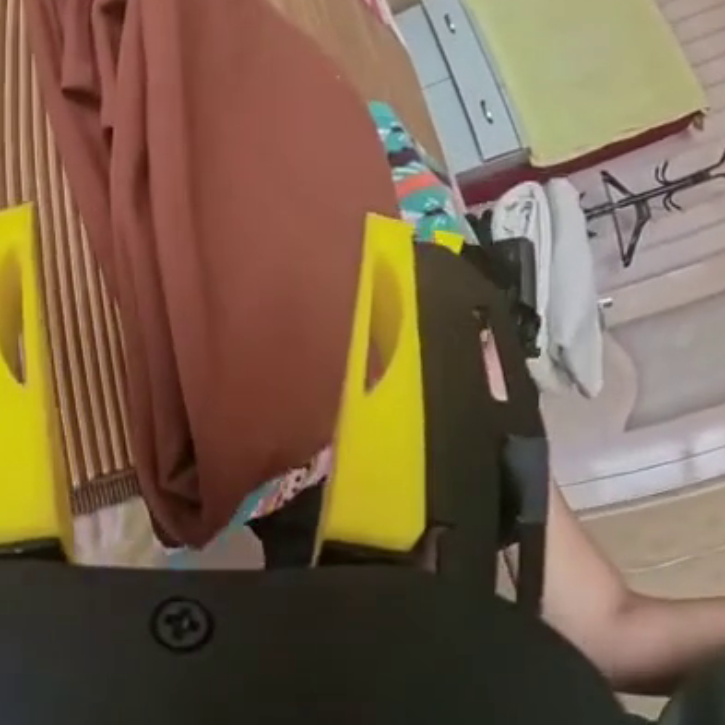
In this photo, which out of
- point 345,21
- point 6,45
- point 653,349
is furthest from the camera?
point 653,349

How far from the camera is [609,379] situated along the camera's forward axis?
2.776m

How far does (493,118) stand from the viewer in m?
2.310

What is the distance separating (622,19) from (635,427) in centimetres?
210.2

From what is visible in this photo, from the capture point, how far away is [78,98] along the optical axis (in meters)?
0.212

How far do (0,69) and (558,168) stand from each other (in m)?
2.720

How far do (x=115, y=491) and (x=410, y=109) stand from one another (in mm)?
1189

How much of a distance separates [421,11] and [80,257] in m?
2.730

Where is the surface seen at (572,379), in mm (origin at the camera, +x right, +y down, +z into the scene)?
(461, 53, 1139)

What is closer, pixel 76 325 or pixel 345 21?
pixel 76 325

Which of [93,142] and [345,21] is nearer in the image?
[93,142]

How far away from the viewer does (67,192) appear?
0.217 metres

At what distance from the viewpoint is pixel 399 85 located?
3.815 ft

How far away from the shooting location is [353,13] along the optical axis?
3.246ft

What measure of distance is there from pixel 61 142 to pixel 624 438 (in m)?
3.119

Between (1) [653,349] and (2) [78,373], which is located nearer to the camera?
(2) [78,373]

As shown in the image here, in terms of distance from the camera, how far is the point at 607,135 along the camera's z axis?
2329mm

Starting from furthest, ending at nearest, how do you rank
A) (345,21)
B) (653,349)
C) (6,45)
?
(653,349), (345,21), (6,45)

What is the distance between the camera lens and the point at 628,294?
267.7 centimetres

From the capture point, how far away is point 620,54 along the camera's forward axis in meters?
2.235

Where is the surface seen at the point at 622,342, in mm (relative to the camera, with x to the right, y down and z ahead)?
(1411, -40, 2736)

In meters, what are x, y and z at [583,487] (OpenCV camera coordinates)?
(1.266, 0.742, 2.920)

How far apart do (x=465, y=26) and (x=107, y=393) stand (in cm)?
271.9
